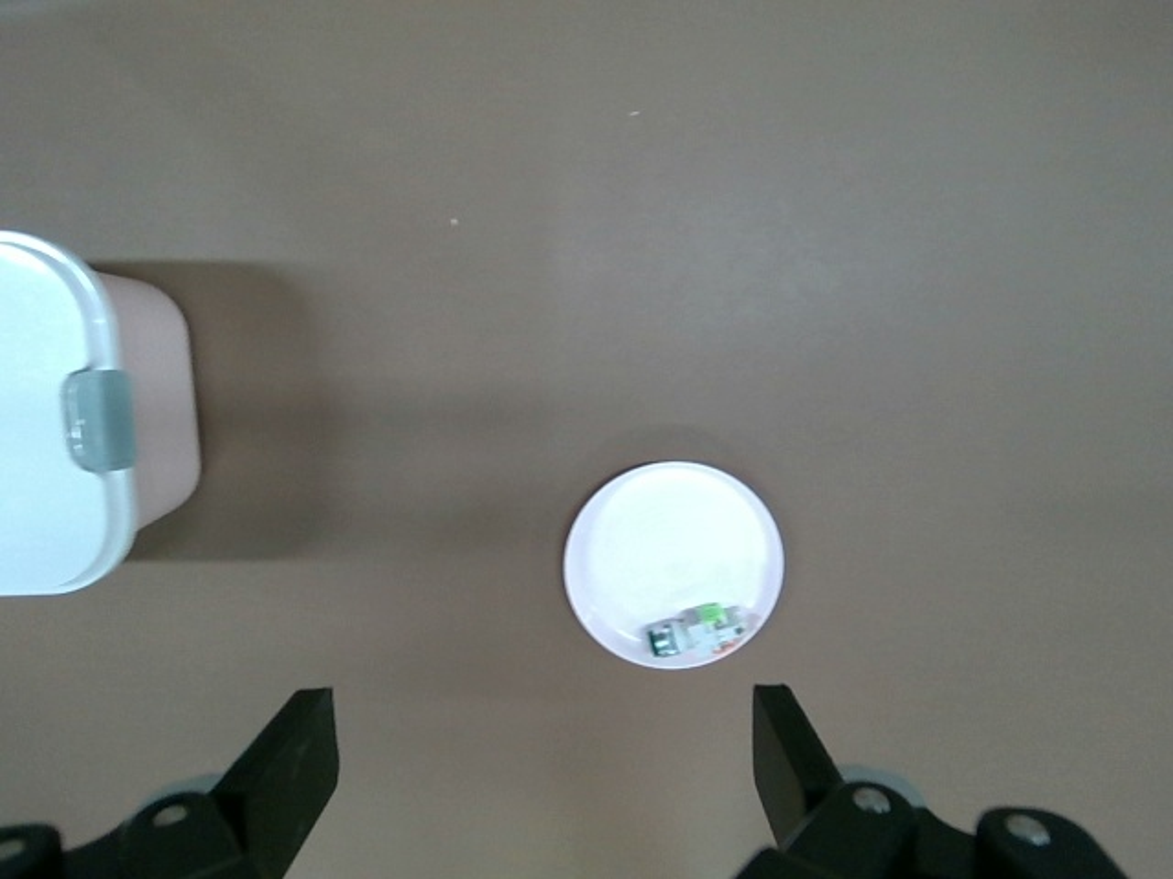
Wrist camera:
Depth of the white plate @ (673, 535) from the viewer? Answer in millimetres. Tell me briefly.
Relative to the camera, the white plate @ (673, 535) sits at a depth of 608 mm.
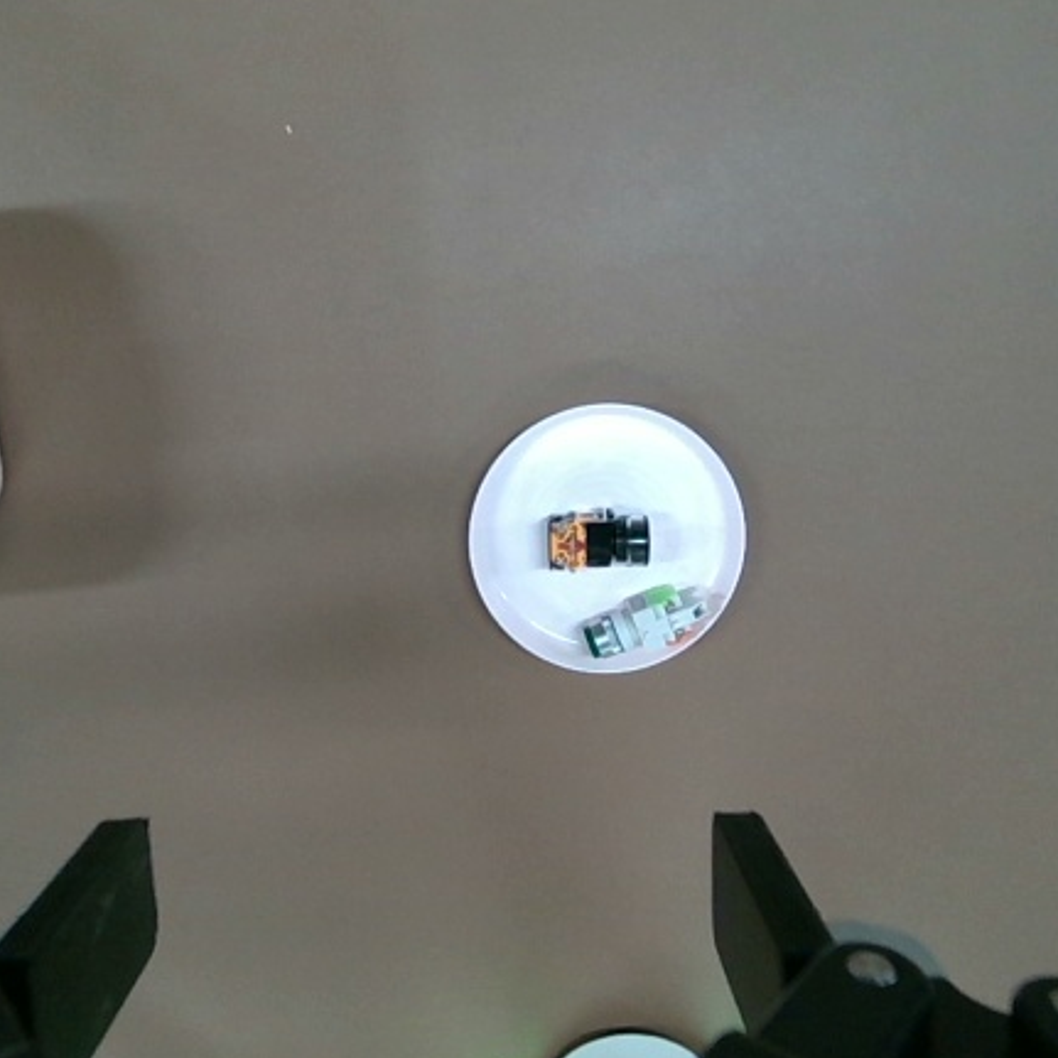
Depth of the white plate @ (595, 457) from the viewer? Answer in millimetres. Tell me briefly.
Relative to the camera, the white plate @ (595, 457) sits at a depth of 635 mm.
